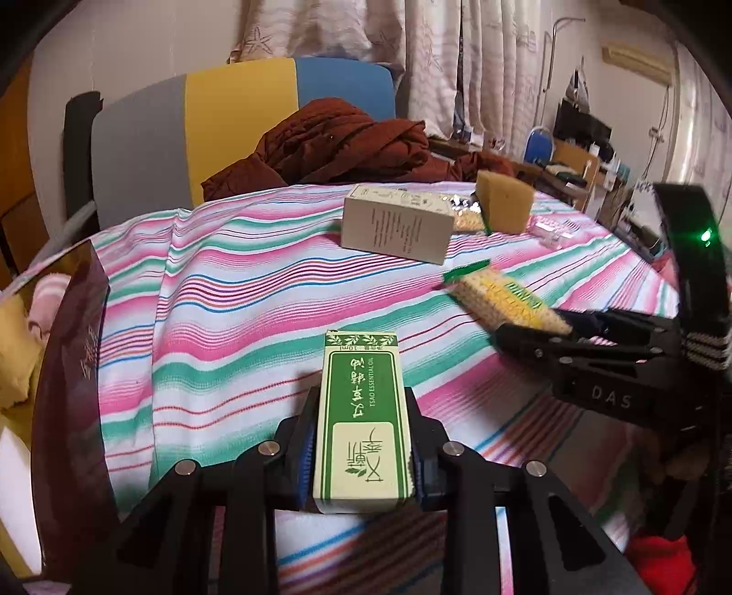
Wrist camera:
Of the point at <520, 119> and the point at <545, 178>, the one nearer the lens is the point at <520, 119>.
The point at <590, 258> lies at roughly 31.8 cm from the camera.
The point at <264, 128> sits 70.3 cm from the camera.
From the lens, the point at <464, 454> is about 7.3 cm away.
The depth of the point at <366, 319> is 17.7 cm.
The range from the camera to the point at <194, 206> is 73.5 cm.
